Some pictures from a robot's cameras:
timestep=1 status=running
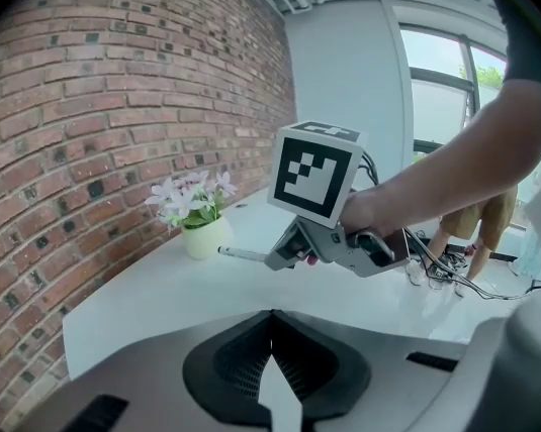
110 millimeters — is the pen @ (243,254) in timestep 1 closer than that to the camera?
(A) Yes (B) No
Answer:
(B)
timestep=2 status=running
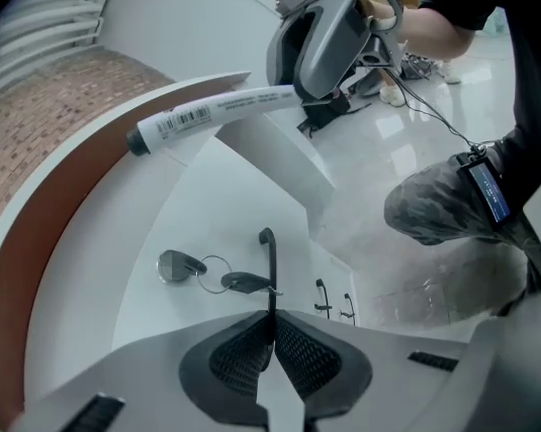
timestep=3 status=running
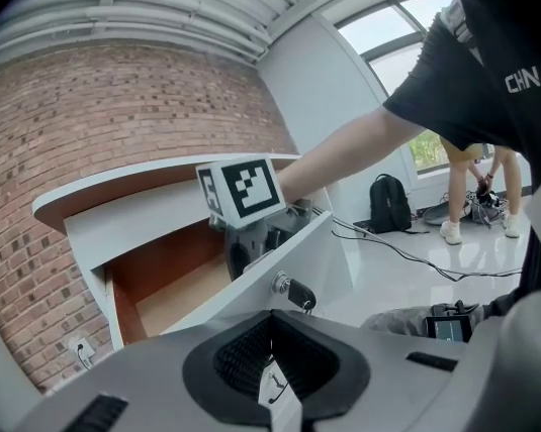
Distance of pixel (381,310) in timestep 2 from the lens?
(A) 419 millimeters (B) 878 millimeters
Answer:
(A)
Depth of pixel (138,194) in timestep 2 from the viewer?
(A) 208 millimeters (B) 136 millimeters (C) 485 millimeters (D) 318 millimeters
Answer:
(B)
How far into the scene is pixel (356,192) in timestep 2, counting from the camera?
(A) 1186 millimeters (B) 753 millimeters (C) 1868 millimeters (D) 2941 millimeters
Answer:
(B)
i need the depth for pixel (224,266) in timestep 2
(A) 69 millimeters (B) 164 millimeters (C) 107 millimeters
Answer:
(B)
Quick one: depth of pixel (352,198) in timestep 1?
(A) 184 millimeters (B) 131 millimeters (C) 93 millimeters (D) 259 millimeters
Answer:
(B)
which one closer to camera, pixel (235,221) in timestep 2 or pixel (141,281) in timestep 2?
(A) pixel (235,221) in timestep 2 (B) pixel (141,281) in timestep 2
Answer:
(B)
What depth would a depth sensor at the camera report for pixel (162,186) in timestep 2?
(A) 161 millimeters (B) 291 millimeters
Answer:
(A)
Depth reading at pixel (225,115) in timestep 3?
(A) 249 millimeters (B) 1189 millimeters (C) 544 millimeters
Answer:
(B)
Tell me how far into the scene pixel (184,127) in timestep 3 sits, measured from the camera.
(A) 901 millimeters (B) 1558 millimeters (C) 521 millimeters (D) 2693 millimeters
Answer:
(A)
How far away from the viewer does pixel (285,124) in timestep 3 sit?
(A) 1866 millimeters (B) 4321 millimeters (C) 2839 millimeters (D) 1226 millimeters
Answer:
(A)
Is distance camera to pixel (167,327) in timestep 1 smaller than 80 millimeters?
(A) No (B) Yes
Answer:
(A)
